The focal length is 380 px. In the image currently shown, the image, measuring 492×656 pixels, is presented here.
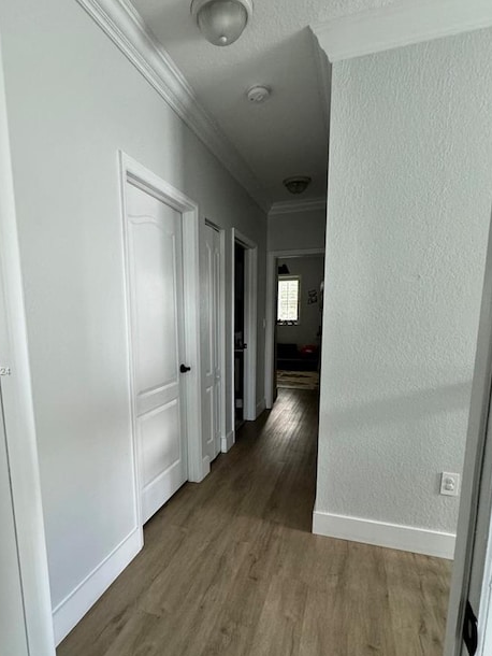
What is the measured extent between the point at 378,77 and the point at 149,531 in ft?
8.89

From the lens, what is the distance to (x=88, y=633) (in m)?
1.39

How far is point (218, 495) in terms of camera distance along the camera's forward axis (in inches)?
102

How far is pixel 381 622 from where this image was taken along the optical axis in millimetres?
1528

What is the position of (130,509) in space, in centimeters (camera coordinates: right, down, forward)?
(-62, 97, 187)

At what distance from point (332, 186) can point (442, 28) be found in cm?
75

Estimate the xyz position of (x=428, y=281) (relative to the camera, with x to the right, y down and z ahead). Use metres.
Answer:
(0.89, -0.21, 2.01)

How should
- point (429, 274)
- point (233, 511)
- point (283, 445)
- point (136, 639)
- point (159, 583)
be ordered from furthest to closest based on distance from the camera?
point (283, 445), point (233, 511), point (429, 274), point (159, 583), point (136, 639)

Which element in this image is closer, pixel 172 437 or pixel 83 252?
pixel 83 252

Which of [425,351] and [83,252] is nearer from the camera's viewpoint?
[83,252]

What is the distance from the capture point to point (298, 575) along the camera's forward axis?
1792 millimetres

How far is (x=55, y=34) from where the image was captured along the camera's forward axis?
1.45 m

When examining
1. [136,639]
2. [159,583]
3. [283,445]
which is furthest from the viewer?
[283,445]

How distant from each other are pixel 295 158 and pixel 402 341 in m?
2.22

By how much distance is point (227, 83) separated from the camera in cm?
242

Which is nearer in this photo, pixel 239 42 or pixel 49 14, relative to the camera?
pixel 49 14

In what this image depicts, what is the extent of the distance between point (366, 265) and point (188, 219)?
1232mm

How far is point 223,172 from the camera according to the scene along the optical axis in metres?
3.38

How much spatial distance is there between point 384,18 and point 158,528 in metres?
2.86

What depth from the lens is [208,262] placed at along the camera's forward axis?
3.07 metres

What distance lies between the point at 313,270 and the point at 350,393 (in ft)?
24.7

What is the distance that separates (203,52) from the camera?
2120 mm

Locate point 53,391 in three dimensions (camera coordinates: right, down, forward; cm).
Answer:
(-74, 25, 136)
